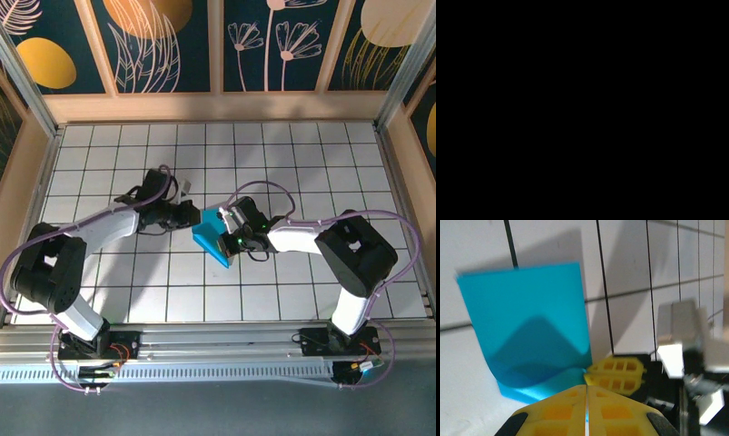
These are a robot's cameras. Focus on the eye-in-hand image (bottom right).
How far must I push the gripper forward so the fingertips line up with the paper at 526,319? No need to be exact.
7 centimetres.

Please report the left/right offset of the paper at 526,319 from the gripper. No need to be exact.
5 centimetres to the left.

